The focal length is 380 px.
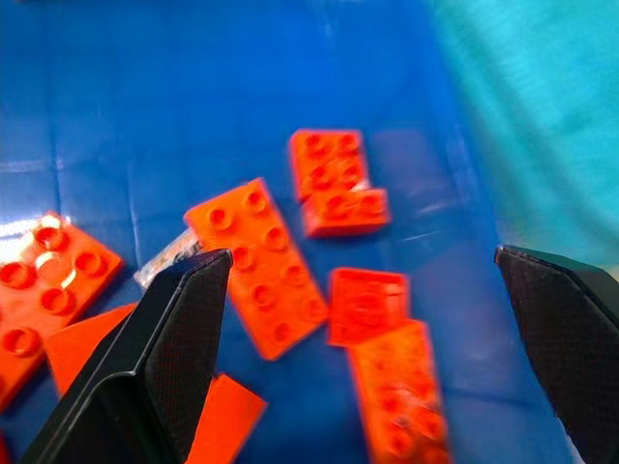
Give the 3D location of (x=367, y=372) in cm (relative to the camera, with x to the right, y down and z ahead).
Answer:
(2.3, 5.2, 14.1)

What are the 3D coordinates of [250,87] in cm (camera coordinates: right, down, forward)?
(-2.6, -6.9, 18.2)

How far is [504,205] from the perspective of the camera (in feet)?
0.59

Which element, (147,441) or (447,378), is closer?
(147,441)

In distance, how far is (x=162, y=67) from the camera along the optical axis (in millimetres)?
172

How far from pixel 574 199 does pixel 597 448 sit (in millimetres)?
124

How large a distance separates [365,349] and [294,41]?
0.15 metres

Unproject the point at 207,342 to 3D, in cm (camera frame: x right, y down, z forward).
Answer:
(-2.1, 2.4, 8.4)

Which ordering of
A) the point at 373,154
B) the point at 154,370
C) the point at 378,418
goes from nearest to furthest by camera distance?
the point at 154,370 → the point at 378,418 → the point at 373,154

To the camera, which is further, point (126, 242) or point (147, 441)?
point (126, 242)

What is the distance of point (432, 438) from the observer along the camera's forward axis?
0.468 ft

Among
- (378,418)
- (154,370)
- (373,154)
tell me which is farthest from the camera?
(373,154)

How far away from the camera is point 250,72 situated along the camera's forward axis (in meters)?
0.18

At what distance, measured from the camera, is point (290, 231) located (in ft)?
0.55

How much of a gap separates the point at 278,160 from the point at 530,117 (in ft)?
0.36

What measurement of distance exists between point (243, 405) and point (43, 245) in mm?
88

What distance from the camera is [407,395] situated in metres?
0.14

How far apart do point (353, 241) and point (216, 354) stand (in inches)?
3.79

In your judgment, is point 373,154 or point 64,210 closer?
point 64,210

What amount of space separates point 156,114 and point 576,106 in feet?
0.59

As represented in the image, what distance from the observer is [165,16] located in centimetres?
18.0

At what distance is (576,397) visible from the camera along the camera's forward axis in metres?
0.07

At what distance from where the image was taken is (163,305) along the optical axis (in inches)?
2.75
